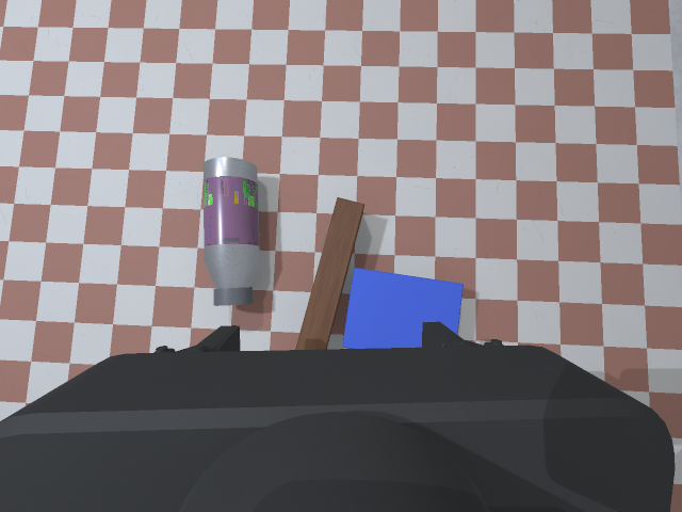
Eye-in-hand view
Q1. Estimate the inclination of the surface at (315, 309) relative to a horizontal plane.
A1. ~0°

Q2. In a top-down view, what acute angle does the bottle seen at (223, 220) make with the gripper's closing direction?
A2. ~88°

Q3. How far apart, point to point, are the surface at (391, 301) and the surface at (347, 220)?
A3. ~7cm

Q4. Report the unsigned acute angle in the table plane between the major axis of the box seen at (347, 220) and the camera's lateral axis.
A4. ~75°

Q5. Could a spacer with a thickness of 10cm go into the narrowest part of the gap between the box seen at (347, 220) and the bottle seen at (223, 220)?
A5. no

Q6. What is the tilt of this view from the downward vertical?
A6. ~5°

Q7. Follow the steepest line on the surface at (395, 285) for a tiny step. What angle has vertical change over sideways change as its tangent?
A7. ~0°

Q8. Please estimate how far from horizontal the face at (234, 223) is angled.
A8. ~27°

